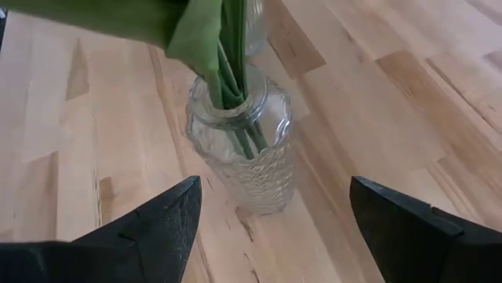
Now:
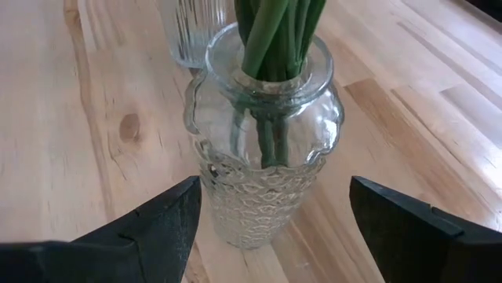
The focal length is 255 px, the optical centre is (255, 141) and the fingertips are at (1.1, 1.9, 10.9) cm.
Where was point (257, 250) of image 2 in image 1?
[284, 210]
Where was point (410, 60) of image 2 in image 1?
[453, 24]
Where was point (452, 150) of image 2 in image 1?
[485, 116]
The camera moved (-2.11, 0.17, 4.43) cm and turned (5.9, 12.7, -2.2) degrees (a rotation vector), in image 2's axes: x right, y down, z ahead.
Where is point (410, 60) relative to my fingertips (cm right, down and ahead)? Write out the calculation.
In image 1: (453, 24)
Lens distortion: small
With the camera's turn undone = (453, 24) rotated by (-5.9, -12.7, 2.2) degrees = (373, 72)
Parallax in x = 373 - 410 = -37 px
Pixels from centre = 373 - 255 = 118 px
Depth = (focal length × move right - pixels from centre × move ahead) / parallax = (255 × (-2.11) - 118 × 4.43) / (-37) = (-538.05 - 522.74) / (-37) = -1060.79 / (-37) = 28.7 cm
Right of the camera ≈ 17.6 cm
Down from the camera ≈ -9.2 cm
From the fingertips = (right, down, depth) - fingertips = (17.6, -9.2, 28.7) - (1.1, 1.9, 10.9) = (16.5, -11.1, 17.8) cm
Between the fingers? no
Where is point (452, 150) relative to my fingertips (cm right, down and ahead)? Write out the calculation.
In image 1: (485, 116)
Lens distortion: small
With the camera's turn undone = (485, 116) rotated by (-5.9, -12.7, 2.2) degrees = (398, 151)
Parallax in x = 398 - 452 = -54 px
Pixels from centre = 398 - 255 = 143 px
Depth = (focal length × move right - pixels from centre × move ahead) / parallax = (255 × (-2.11) - 143 × 4.43) / (-54) = (-538.05 - 633.49) / (-54) = -1171.54 / (-54) = 21.7 cm
Right of the camera = (x - centre x) × depth / focal length = (452 - 255) × 21.7 / 255 = 16.8 cm
Down from the camera = (y - centre y) × depth / focal length = (150 - 141) × 21.7 / 255 = 0.8 cm
From the fingertips = (right, down, depth) - fingertips = (16.8, 0.8, 21.7) - (1.1, 1.9, 10.9) = (15.7, -1.1, 10.8) cm
Between the fingers? no
